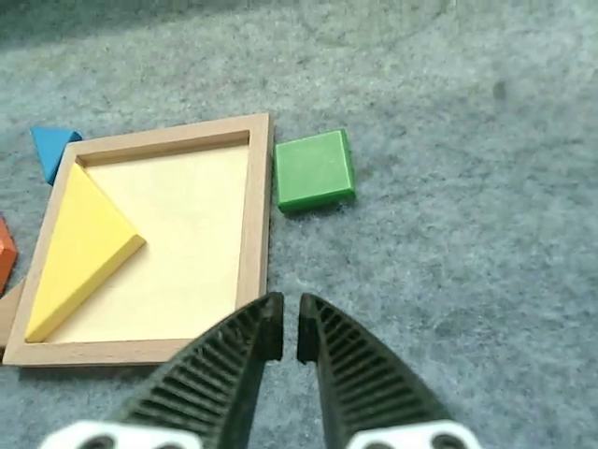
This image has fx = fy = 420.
**Question:** Give the 3D distance separating pixel column 294, row 332 and pixel column 335, row 151. No need to be exact. Reply in plain English.
**Answer:** Somewhere around 8 cm.

**Question:** What's the distance to pixel column 249, row 36 from the camera position? No need to be exact. Reply in plain English.
**Answer:** Maybe 25 cm.

**Question:** whats closer to the camera pixel column 335, row 151 or pixel column 469, row 389
Reply in plain English.
**Answer:** Going with pixel column 469, row 389.

**Question:** am i right that pixel column 126, row 250 is further from camera than pixel column 389, row 324
Return a boolean.
**Answer:** true

